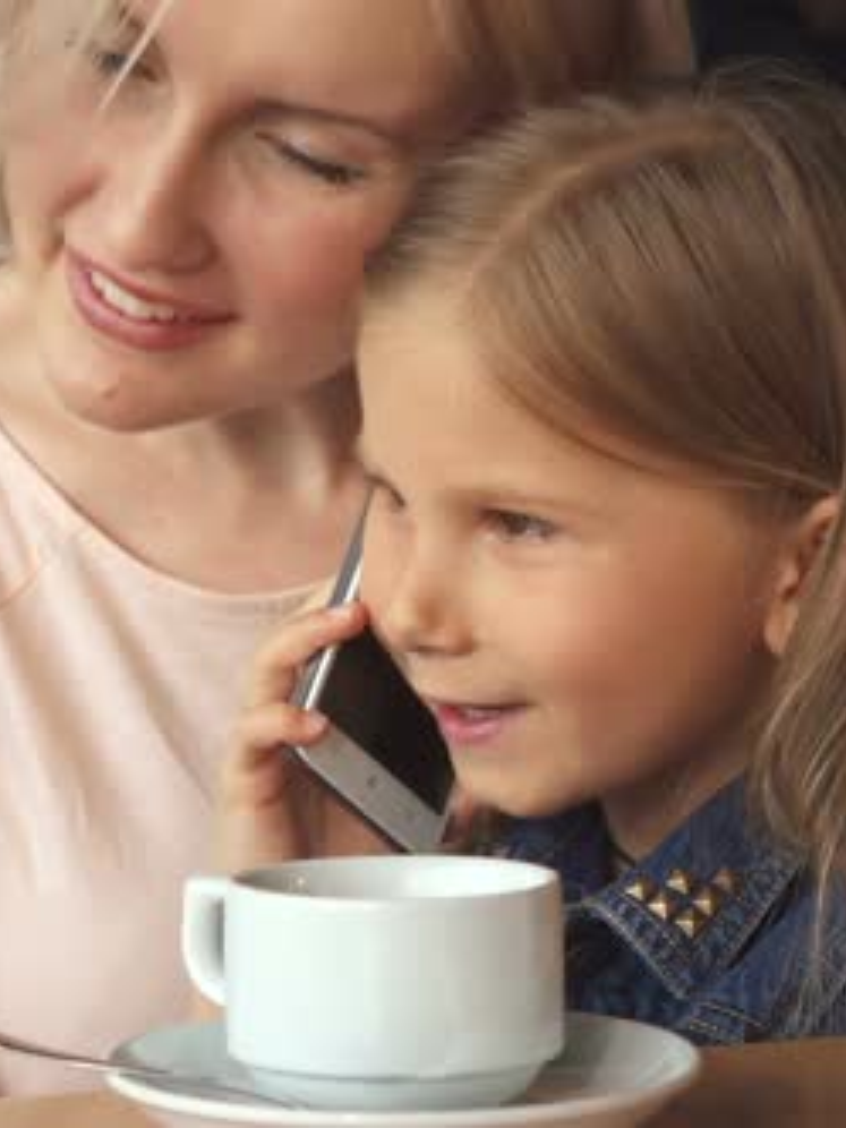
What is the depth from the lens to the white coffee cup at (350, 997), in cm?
78.6
